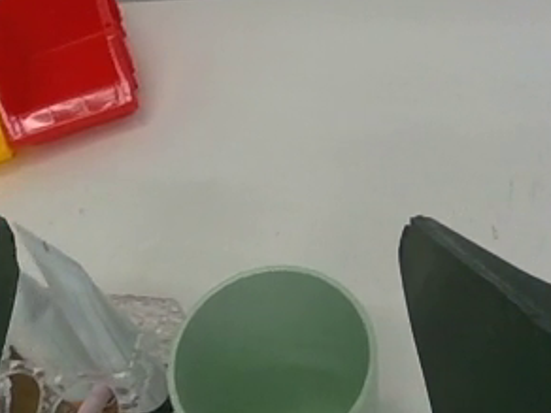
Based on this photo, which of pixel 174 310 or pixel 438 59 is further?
pixel 438 59

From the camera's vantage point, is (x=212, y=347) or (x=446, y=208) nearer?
(x=212, y=347)

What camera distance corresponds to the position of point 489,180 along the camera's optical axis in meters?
0.532

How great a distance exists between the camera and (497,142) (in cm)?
55.2

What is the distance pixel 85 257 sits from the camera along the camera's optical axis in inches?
22.26

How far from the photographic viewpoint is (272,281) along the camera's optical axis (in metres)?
0.334

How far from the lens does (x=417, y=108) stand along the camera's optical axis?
59.2 centimetres

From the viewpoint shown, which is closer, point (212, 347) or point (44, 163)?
point (212, 347)

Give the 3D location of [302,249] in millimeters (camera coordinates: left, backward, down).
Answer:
(-18, -528, 30)

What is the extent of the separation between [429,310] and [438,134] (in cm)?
45.0

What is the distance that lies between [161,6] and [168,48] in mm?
77

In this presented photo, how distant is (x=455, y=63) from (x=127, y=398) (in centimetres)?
40.0

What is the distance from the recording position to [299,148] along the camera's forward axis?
1.942 ft

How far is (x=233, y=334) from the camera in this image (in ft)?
1.139

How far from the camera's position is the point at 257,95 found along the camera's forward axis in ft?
2.109

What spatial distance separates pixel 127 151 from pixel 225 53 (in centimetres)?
14.0

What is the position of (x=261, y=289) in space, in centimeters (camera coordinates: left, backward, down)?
(0.7, -33.7, 3.7)
